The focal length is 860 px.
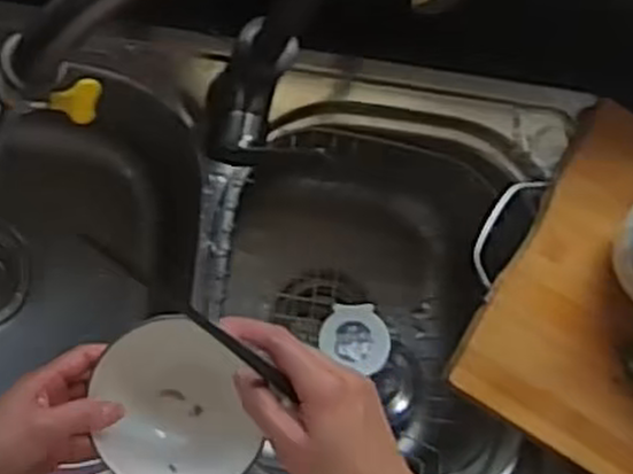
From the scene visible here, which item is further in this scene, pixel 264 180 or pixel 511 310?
pixel 264 180

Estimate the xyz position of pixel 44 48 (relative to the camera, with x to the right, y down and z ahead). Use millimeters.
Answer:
(-130, -89, 397)

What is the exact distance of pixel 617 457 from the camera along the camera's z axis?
762 millimetres

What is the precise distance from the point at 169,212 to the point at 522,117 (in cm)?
33.8

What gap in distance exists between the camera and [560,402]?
76.4cm

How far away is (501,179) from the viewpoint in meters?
0.824

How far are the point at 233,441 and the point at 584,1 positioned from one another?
0.637 metres

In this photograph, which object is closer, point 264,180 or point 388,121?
point 388,121

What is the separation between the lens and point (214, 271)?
72.8 centimetres

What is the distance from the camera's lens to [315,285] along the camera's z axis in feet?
2.868

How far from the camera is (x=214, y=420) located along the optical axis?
571 mm

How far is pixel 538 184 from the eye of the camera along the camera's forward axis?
0.814 m

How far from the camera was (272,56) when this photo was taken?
62.8cm

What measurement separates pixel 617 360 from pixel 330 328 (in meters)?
0.243

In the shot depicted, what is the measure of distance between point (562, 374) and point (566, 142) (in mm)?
208

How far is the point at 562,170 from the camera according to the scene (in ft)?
2.676

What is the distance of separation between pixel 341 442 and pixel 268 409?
0.047 metres

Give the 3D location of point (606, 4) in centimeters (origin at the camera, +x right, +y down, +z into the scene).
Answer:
(28.0, -23.2, 96.6)

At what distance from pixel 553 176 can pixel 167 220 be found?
359 millimetres

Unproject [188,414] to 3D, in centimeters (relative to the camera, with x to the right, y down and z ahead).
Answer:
(-8.8, 12.1, 56.9)
